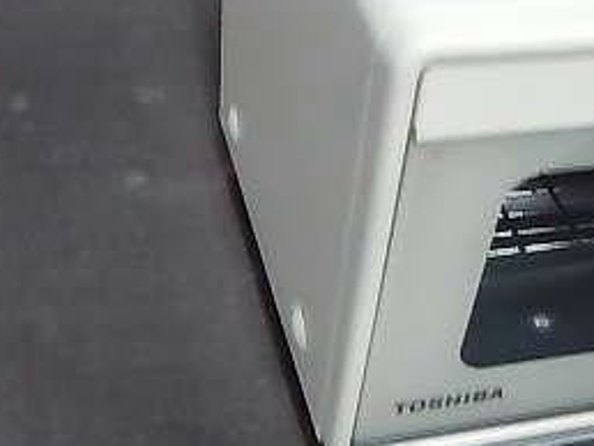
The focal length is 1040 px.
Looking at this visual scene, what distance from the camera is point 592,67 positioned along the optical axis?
0.264 meters

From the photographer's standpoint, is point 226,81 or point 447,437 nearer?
point 447,437

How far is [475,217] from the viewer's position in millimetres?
295

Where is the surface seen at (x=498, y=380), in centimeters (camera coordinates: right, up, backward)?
(7.1, -5.5, -36.1)

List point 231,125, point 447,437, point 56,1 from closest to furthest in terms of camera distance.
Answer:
1. point 447,437
2. point 231,125
3. point 56,1

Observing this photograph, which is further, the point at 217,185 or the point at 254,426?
the point at 217,185

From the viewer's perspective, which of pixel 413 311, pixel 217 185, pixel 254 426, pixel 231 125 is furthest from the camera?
pixel 217 185

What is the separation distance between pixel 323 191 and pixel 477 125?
72 millimetres

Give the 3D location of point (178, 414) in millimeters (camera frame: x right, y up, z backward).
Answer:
(-47, -77, -417)

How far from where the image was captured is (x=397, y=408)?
14.03 inches

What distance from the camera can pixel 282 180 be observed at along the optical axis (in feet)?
1.262

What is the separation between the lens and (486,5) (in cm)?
25.9

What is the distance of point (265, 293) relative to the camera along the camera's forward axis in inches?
18.57

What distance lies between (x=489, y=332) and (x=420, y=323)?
0.031 m

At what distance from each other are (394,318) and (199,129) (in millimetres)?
263

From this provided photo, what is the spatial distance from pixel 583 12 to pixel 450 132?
4.5cm

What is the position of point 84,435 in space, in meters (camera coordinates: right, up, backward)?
(-0.082, -0.082, -0.407)

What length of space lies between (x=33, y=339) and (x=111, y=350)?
32 mm

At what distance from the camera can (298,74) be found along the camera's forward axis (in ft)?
1.120

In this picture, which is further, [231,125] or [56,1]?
[56,1]

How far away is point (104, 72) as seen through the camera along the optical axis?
589 mm

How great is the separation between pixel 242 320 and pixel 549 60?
0.233m

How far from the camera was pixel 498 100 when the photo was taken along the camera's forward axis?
263 mm
